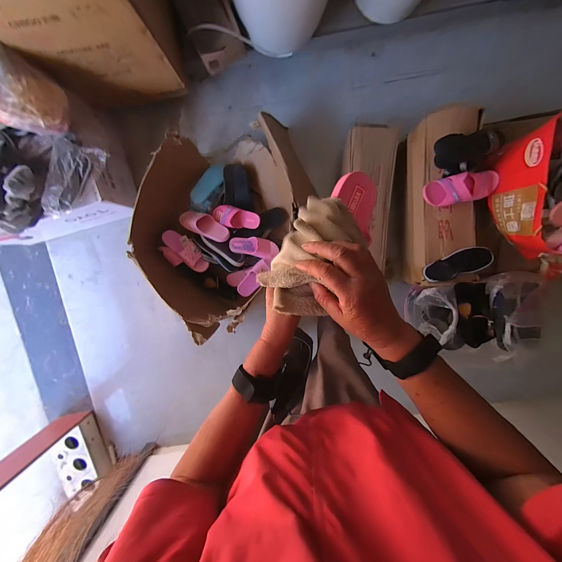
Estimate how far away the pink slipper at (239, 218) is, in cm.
110.6
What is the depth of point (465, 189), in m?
0.78
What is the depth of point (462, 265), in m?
0.88
